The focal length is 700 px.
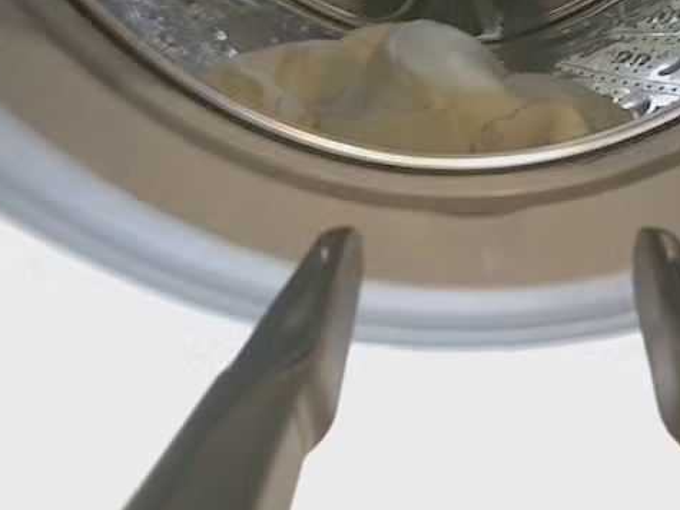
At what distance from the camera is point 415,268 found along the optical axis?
0.239 meters

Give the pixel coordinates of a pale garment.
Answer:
(418, 86)

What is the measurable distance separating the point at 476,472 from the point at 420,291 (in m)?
0.090

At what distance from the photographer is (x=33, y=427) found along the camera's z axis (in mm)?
281

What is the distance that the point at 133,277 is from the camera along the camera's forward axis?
23.3 centimetres

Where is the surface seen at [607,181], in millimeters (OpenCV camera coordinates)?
(95, -25, 241)

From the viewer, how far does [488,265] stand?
23.7 centimetres

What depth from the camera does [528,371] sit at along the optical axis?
0.244m

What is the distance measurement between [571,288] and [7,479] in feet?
0.714

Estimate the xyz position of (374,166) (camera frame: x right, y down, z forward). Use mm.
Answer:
(13, -33, 270)

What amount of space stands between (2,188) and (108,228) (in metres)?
0.029

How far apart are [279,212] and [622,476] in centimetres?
16.8

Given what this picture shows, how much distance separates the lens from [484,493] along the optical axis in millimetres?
290

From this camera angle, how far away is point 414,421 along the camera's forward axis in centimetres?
26.9

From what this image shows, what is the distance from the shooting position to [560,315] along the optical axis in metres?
0.229
